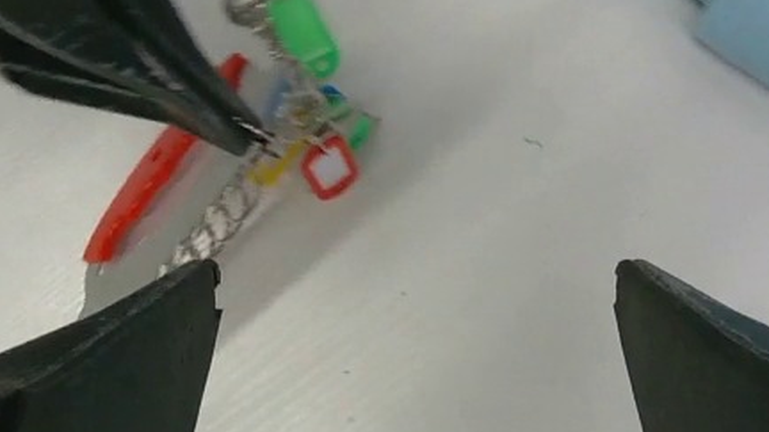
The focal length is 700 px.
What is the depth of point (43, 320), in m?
0.31
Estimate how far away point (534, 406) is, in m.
0.30
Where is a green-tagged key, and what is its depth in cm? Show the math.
Pixel: (305, 36)
Endpoints: (284, 44), (323, 23)
Apparent span = √((323 - 284)² + (44 - 23)²) = 44 px
Real span ≈ 2.1 cm
Depth = focal length × real span / apparent span = 700 × 2.1 / 44 = 33.4 cm
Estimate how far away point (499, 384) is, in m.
0.31
